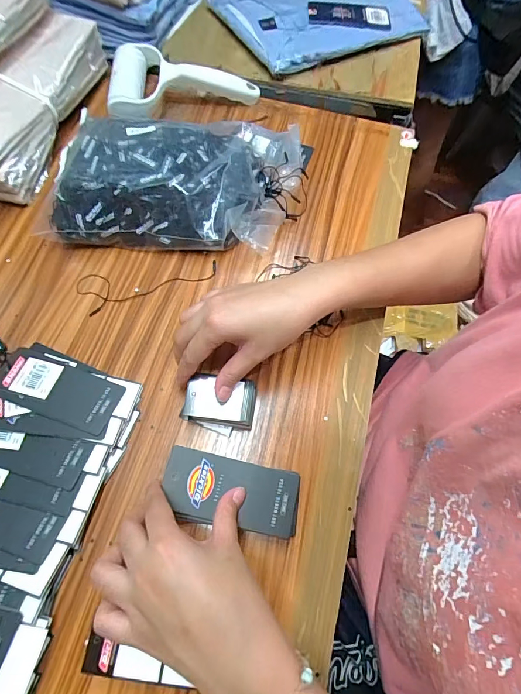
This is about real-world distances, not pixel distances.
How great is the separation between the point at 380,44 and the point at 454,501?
2.043 ft

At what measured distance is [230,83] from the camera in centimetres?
48.0

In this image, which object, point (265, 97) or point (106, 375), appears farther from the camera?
point (265, 97)

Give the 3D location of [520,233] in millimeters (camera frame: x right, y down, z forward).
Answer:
(205, -90, 294)

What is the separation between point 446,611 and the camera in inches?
8.36

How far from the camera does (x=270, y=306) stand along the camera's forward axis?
0.955 ft

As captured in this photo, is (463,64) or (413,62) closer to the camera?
(413,62)

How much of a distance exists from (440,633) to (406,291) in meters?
0.250

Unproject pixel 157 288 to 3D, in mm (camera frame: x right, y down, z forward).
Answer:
(-109, -62, 394)

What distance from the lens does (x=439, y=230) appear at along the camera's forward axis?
35.2 centimetres

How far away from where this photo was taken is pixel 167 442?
331 millimetres

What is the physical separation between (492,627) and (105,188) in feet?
1.448

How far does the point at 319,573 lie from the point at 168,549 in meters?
0.131

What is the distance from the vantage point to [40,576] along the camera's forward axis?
0.892 feet

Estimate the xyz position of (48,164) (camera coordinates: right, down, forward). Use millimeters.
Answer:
(-252, -218, 444)

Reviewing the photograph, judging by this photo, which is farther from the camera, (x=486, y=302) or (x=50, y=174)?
(x=50, y=174)

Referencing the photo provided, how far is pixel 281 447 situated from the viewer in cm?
33.2

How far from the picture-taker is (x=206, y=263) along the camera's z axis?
0.406m

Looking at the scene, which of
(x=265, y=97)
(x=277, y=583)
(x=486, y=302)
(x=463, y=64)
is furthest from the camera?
(x=463, y=64)

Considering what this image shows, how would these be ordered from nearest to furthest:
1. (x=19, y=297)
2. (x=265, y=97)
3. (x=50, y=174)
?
(x=19, y=297) < (x=50, y=174) < (x=265, y=97)

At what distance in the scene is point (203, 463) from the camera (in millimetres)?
308

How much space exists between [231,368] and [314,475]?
118mm

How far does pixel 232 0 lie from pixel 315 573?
29.86 inches
